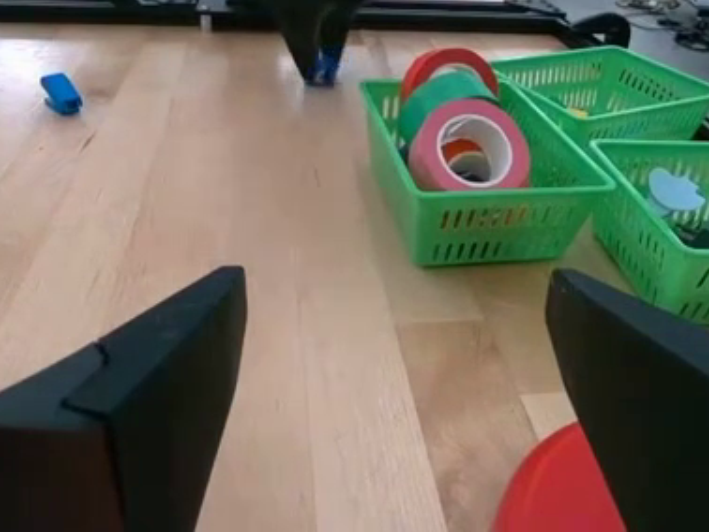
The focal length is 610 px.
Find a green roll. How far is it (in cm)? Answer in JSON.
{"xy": [454, 85], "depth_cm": 36.5}
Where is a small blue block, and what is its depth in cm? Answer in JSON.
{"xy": [62, 100], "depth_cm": 47.1}
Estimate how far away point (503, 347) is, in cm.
29.4
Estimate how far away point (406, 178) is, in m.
0.323
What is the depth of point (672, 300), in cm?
30.4
